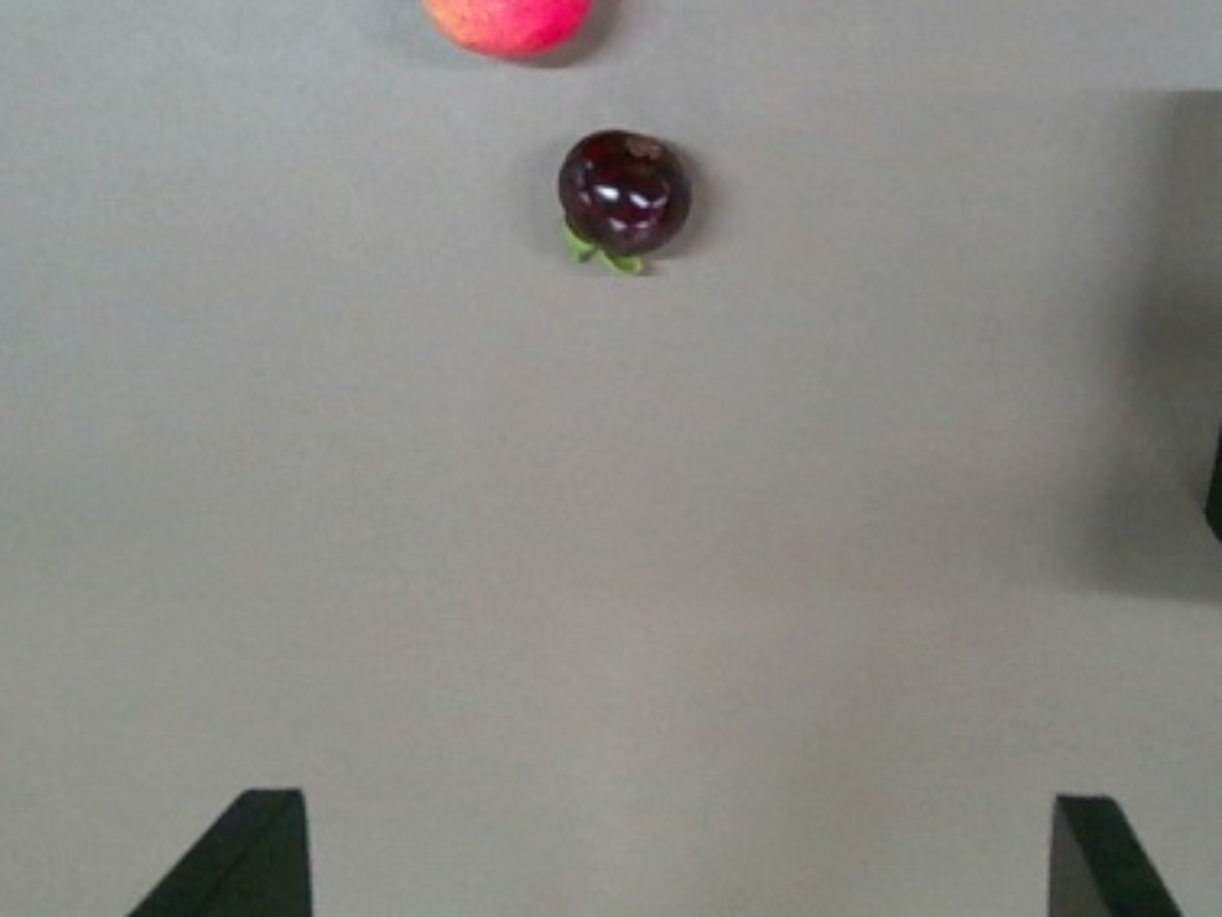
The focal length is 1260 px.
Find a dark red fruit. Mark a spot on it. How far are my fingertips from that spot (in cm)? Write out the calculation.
Where the fingertips would meet: pixel (679, 861), depth ≈ 16.4 cm
Dark red fruit: pixel (622, 177), depth ≈ 56.6 cm
Forward = object depth - fingertip depth = 56.6 - 16.4 = 40.2 cm
Right of the fingertips ≈ -5.0 cm
Down from the fingertips ≈ -15.5 cm
Total distance = sqrt(forward^2 + right^2 + down^2) = sqrt(40.2^2 + (-5.0)^2 + (-15.5)^2) = 43.4 cm
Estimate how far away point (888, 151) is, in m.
0.61
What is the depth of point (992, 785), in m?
0.68
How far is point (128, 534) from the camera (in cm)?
66.6
